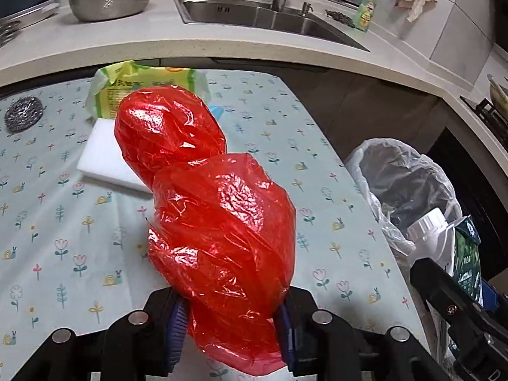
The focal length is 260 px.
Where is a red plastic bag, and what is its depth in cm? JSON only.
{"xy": [222, 231], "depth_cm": 9.0}
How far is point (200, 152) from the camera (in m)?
0.116
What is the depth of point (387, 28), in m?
0.892
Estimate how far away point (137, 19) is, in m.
0.512
